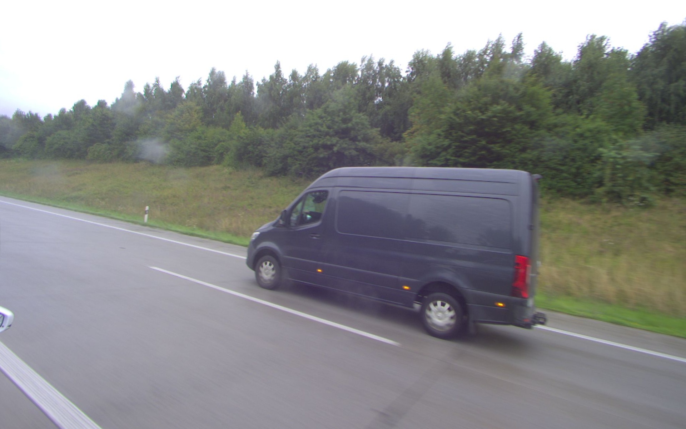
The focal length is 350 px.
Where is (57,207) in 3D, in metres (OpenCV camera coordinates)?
(-21.45, -1.23, 26.34)

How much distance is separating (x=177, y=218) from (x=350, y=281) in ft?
74.3

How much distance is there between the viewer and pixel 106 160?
167 ft

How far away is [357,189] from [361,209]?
1.45 feet

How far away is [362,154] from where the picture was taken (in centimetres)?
2907

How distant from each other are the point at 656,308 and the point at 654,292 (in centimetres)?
50

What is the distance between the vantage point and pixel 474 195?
17.6 feet

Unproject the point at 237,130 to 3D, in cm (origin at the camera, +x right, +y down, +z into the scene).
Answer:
(-1219, -1027, 4020)

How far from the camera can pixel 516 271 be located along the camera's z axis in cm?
491

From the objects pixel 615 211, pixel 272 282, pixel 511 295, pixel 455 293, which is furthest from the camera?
pixel 615 211

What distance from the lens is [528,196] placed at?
197 inches

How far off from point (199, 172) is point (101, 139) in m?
29.6

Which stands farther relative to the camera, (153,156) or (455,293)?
(153,156)

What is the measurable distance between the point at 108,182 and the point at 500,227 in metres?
42.7

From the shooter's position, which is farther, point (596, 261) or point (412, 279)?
point (596, 261)

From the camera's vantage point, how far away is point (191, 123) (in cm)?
4462

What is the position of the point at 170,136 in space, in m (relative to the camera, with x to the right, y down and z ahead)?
(-21.19, -10.21, 42.90)

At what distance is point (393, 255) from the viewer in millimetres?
5907

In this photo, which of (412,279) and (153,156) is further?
(153,156)

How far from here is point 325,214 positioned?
22.3 feet

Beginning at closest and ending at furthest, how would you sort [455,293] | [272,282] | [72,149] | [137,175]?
[455,293], [272,282], [137,175], [72,149]

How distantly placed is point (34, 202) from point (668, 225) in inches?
1639

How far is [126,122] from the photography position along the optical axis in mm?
51013
